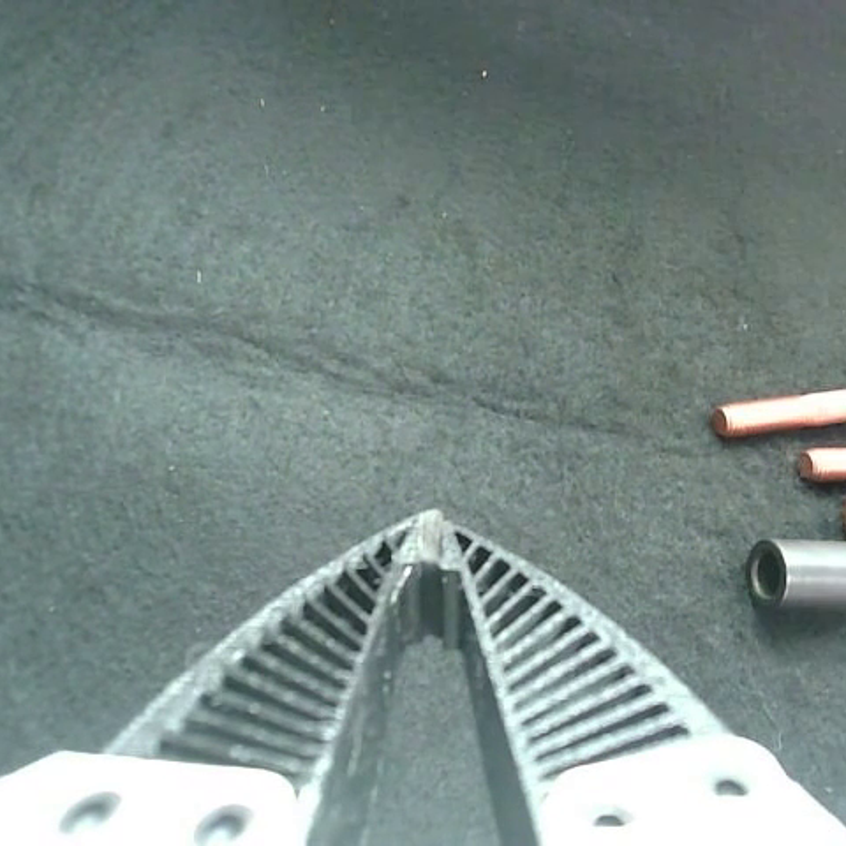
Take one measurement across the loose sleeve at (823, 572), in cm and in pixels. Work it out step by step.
Real span ≈ 1.6 cm
Edges: (822, 610), (825, 541)
Span in the image = sqrt((825 - 822)^2 + (610 - 541)^2) = 69 px
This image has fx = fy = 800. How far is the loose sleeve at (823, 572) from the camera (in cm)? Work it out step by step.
Distance from the camera = focal length * real span / span in the image = 800 * 1.6 / 69 = 18.6 cm
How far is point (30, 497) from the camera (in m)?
0.17
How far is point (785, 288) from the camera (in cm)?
24.8
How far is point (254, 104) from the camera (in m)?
0.23
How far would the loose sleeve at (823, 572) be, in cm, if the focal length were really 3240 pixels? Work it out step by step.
Distance from the camera = focal length * real span / span in the image = 3240 * 1.6 / 69 = 75.1 cm
